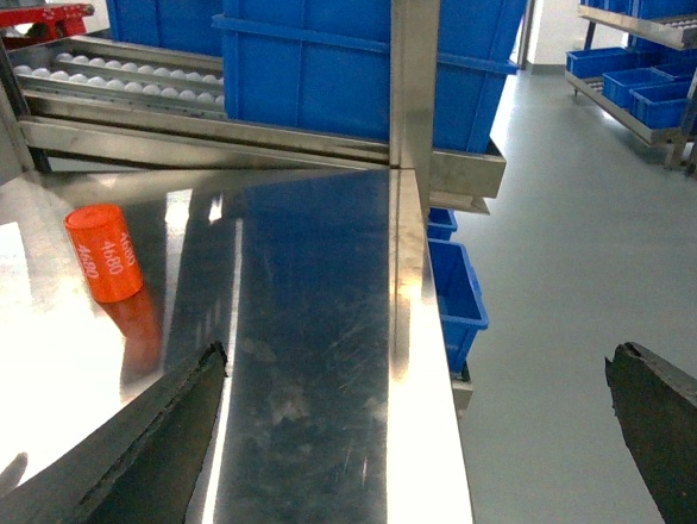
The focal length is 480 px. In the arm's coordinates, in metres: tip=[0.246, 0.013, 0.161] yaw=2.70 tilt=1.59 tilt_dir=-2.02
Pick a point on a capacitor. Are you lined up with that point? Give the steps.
Capacitor: pixel (105, 254)
Where the gripper would land, going straight down: below the picture
Gap right in the picture ≈ -0.247 m
Gap up in the picture ≈ 0.287 m
Picture right, in the arm's axes = (cos(yaw), sin(yaw)) = (cos(2.70), sin(2.70)) = (-0.904, 0.427)
Picture up, in the arm's axes = (-sin(yaw), cos(yaw)) = (-0.427, -0.904)
Move = gap right × picture right + gap up × picture up = -0.247 × (-0.904, 0.427) + 0.287 × (-0.427, -0.904) = (0.101, -0.365) m
Goal = tip + move = (0.246, 0.013) + (0.101, -0.365) = (0.347, -0.352) m
Length of the move = √(0.101² + (-0.365)²) = 0.379 m
Lined up (within 0.02 m)? 0.379 ≥ 0.02, so no
